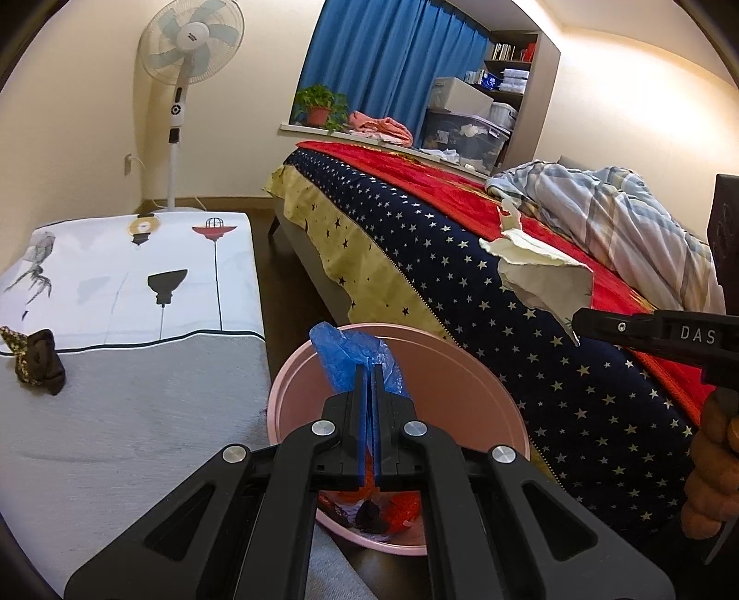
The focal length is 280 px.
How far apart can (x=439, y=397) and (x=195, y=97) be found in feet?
5.12

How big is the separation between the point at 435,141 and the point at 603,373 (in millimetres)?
2483

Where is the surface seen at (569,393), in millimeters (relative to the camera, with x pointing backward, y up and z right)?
(-212, -88, 191)

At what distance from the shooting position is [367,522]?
304 mm

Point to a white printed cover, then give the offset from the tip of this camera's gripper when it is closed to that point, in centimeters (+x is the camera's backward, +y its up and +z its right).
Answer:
(139, 277), offset (-14.5, 6.6, -29.5)

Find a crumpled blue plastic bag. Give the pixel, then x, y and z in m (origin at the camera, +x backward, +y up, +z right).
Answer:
(342, 351), at (-0.129, -0.023, -0.013)

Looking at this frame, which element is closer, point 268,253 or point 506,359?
point 506,359

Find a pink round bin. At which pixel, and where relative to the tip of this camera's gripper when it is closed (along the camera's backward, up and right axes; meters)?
(453,379), offset (-0.198, -0.060, 0.102)

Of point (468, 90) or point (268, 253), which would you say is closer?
point (268, 253)

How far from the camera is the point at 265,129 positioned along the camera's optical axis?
1221 mm

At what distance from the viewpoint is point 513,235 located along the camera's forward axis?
155 mm

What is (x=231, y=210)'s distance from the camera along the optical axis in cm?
138.1

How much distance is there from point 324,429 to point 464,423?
29.2cm

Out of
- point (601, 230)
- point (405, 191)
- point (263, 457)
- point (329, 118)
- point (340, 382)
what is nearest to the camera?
point (263, 457)

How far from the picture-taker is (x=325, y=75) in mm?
1609

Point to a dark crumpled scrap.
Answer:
(39, 360)

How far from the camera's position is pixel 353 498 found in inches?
13.34

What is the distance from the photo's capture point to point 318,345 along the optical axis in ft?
0.44

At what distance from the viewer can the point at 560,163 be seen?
174.3 centimetres

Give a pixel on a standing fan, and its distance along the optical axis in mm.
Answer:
(177, 111), 788 mm

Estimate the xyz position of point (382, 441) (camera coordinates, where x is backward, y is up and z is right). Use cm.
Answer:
(-7.6, -4.1, 0.4)

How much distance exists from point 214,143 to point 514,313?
4.961ft
